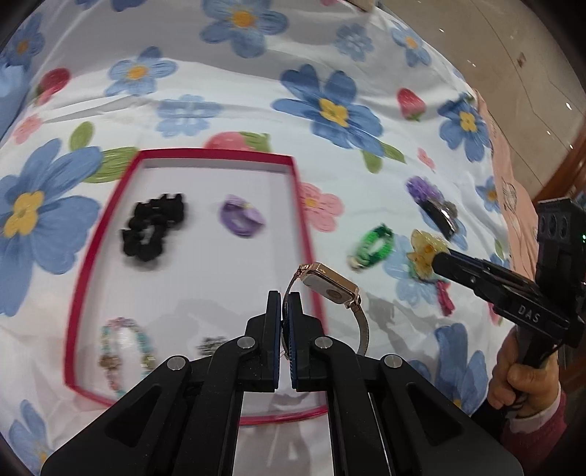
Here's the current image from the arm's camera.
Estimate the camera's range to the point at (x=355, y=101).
0.479 metres
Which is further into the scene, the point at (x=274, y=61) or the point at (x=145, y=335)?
the point at (x=274, y=61)
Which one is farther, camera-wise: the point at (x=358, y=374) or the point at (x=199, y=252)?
the point at (x=199, y=252)
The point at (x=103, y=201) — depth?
0.201 metres
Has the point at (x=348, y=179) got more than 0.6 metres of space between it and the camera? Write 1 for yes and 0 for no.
0
